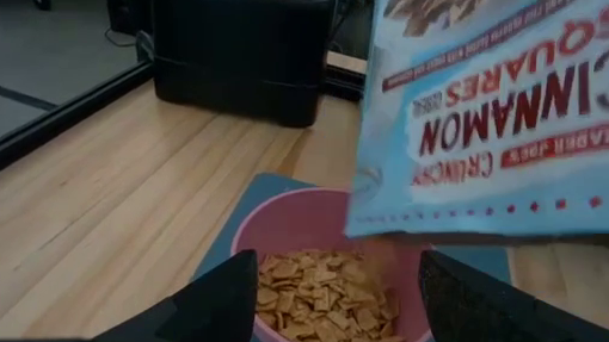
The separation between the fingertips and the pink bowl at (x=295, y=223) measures 20.0 cm.
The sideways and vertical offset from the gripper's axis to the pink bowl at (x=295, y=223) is 2.2 cm left and 6.5 cm down.
